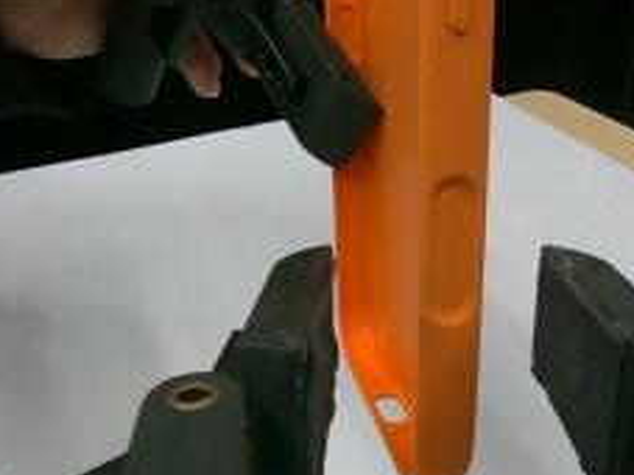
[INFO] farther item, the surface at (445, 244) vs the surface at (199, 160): the surface at (199, 160)
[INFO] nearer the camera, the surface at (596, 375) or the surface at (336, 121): the surface at (596, 375)
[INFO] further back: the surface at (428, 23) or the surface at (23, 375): the surface at (23, 375)
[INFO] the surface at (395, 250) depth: 14.3cm
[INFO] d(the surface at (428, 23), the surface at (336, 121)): 6.5cm
